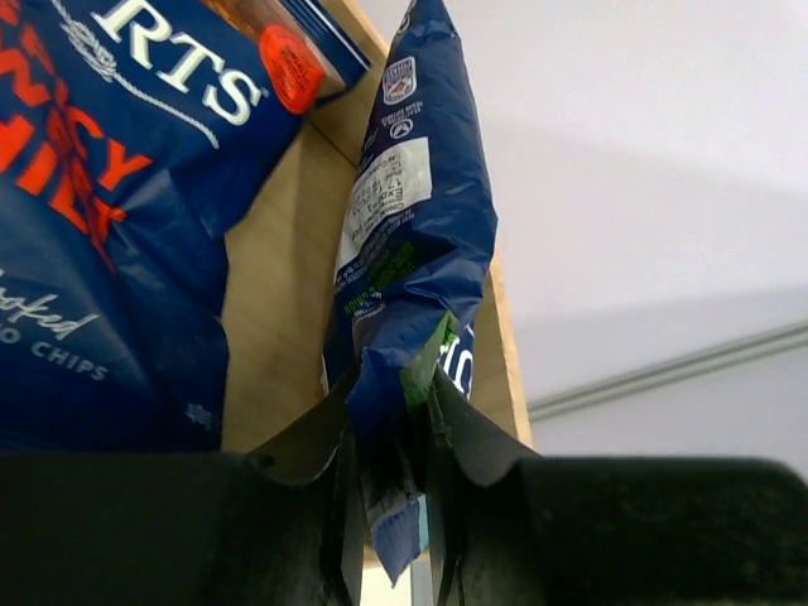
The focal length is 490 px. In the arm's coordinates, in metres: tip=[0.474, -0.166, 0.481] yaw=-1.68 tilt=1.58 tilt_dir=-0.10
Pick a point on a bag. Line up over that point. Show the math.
Bag: pixel (419, 227)
Going straight down, the gripper lands at: (399, 371)
Error right in the picture ≈ -0.030 m (as if seen from straight overhead; perspective puts the point's pixel right of the landing spot)
Error up in the picture ≈ 0.018 m
Picture right, in the arm's axes = (cos(yaw), sin(yaw)) = (cos(-1.68), sin(-1.68)) = (-0.109, -0.994)
Picture up, in the arm's axes = (-sin(yaw), cos(yaw)) = (0.994, -0.109)
Move = error right * picture right + error up * picture up = -0.030 * (-0.109, -0.994) + 0.018 * (0.994, -0.109) = (0.021, 0.028) m
Goal = tip + move = (0.474, -0.166) + (0.021, 0.028) = (0.495, -0.138) m
Length of the move = sqrt(0.021^2 + 0.028^2) = 0.035 m
Lined up already (within 0.02 m)? 0.035 >= 0.02, so no
